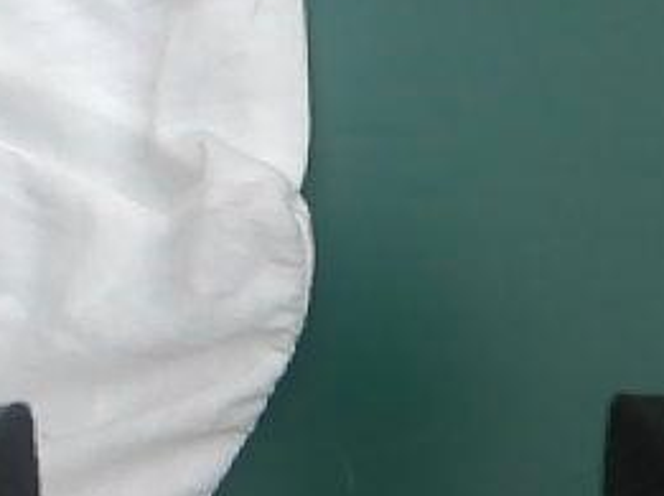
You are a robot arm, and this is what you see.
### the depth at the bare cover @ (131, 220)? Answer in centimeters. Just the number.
29.4

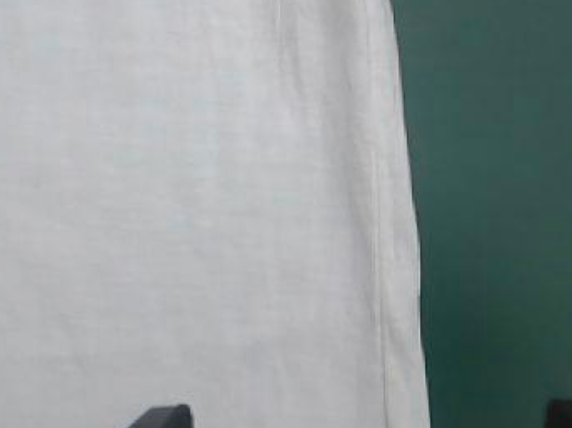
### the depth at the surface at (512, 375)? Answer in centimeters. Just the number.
25.9

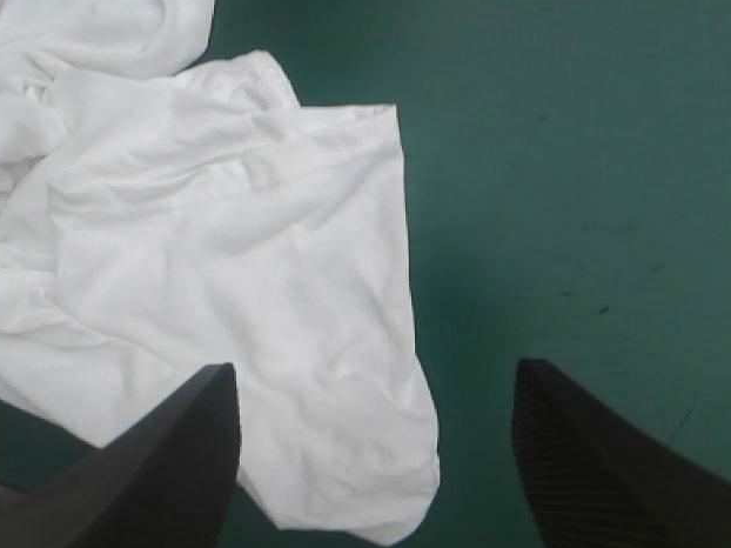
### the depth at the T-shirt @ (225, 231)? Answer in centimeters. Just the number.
29.6

